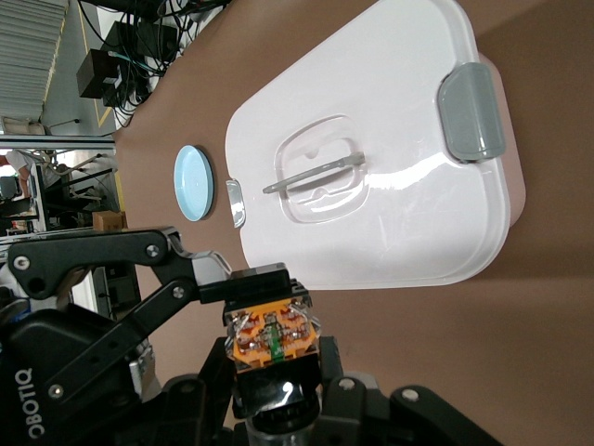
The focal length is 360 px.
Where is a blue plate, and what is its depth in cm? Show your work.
Position in the image: (192, 172)
Opposite edges: (190, 146), (197, 219)
Apparent size = √((197 − 190)² + (219 − 146)²) = 73 px
Real size ≈ 18.0 cm
Distance = focal length × real size / apparent size = 360 × 18.0 / 73 = 88.8 cm
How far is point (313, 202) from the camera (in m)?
0.37
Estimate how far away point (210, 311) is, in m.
0.92
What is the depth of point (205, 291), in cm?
14.1
